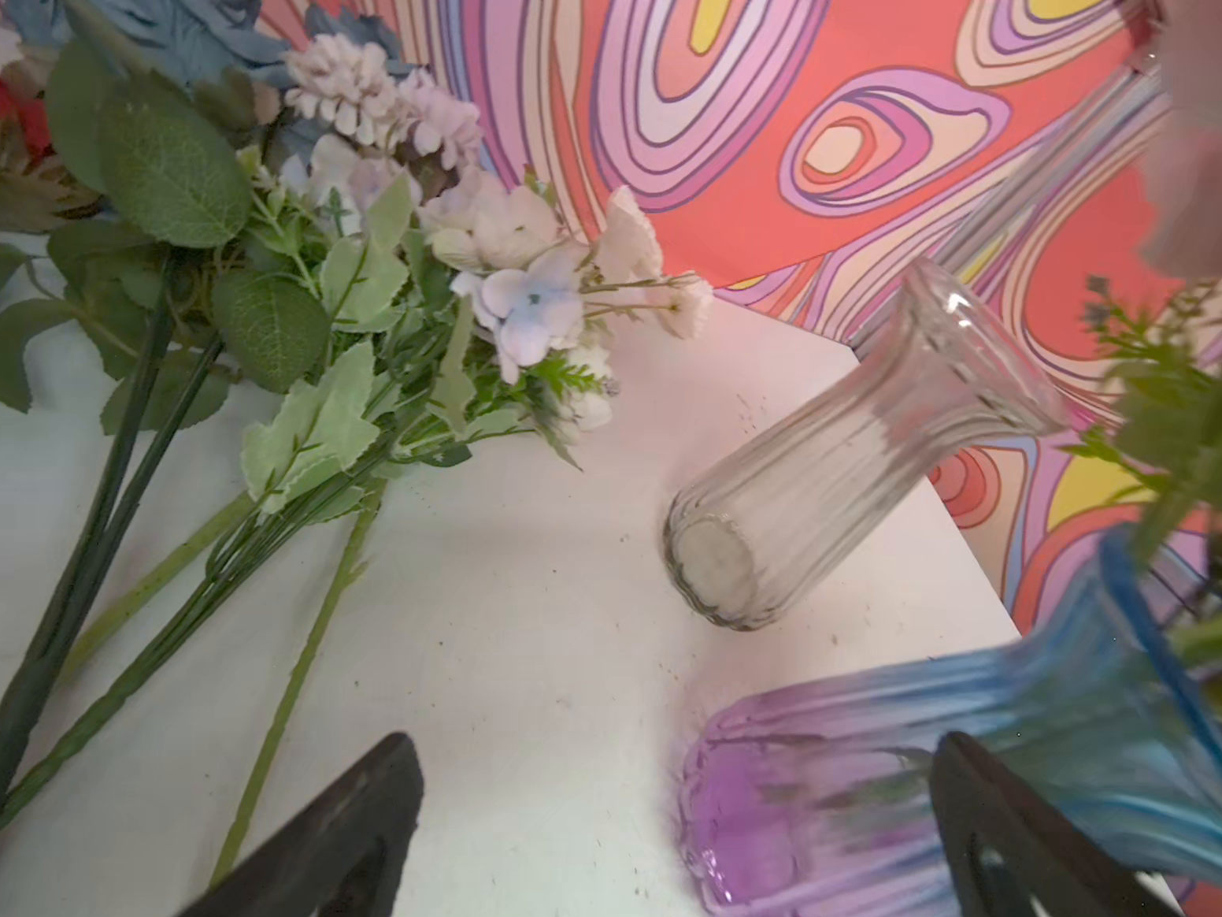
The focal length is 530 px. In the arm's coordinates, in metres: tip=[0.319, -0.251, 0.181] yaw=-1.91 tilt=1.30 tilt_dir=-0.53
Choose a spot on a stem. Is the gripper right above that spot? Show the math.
Stem: at (346, 576)
Where the gripper would land: (410, 902)
Offset right in the picture ≈ -0.064 m
Offset up in the picture ≈ 0.105 m
Picture right, in the arm's axes = (cos(yaw), sin(yaw)) = (cos(-1.91), sin(-1.91)) = (-0.333, -0.943)
Picture up, in the arm's axes = (-sin(yaw), cos(yaw)) = (0.943, -0.333)
Move = offset right * picture right + offset up * picture up = -0.064 * (-0.333, -0.943) + 0.105 * (0.943, -0.333) = (0.120, 0.025) m
Goal = tip + move = (0.319, -0.251) + (0.120, 0.025) = (0.439, -0.226) m
Length of the move = sqrt(0.120^2 + 0.025^2) = 0.123 m
Lined up (within 0.02 m)? 0.123 >= 0.02, so no
